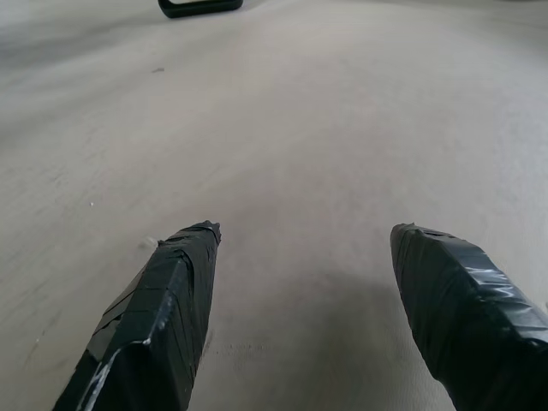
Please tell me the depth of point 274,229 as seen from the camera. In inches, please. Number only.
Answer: 4.7
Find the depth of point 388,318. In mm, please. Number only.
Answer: 94
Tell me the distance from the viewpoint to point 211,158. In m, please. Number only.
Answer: 0.152
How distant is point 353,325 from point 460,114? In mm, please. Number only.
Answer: 122
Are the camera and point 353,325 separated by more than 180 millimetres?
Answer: no
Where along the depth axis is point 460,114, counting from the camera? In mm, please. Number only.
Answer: 159
